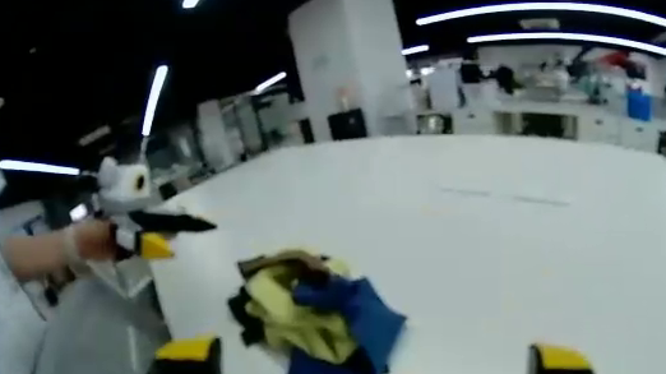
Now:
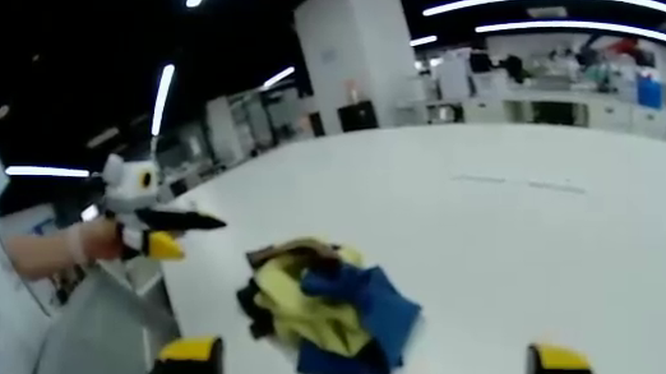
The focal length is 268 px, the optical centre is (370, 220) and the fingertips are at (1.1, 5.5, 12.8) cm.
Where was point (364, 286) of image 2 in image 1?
[352, 297]
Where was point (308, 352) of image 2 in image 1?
[298, 359]
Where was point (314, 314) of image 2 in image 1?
[304, 323]
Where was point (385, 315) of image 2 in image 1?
[372, 325]
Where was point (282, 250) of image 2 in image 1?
[273, 261]
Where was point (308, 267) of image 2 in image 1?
[298, 278]
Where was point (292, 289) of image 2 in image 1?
[283, 298]
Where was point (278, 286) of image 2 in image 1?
[269, 295]
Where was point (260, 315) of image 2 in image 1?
[251, 323]
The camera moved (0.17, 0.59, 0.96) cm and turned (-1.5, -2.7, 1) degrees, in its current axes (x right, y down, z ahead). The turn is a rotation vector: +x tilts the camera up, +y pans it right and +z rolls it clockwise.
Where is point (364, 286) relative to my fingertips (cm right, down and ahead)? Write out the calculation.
In image 1: (352, 297)
Lens distortion: small
Corrected for the turn = (352, 297) rotated by (1.5, 2.7, -1) degrees = (366, 290)
Disparity in y = 290 - 286 = 4 px, too small to triangulate
Estimated depth: about 22.9 cm
Right of the camera = (x - centre x) * depth / focal length = (364 - 370) * 22.9 / 268 = -0.5 cm
Down from the camera = (y - centre y) * depth / focal length = (286 - 220) * 22.9 / 268 = 5.6 cm
Offset = (right, down, depth) - fingertips = (-0.5, 5.6, 22.9) - (1.1, 5.5, 12.8) = (-1.6, 0.1, 10.1) cm
Between the fingers? no
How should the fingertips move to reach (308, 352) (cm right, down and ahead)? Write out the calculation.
In image 1: (298, 359)
Lens distortion: too large to triangulate
Estimated depth: about 22.7 cm
Right of the camera: about -5.9 cm
Down from the camera: about 12.5 cm
Offset = (right, down, depth) - fingertips = (-5.9, 12.5, 22.7) - (1.1, 5.5, 12.8) = (-7.0, 7.0, 9.9) cm
Between the fingers? no
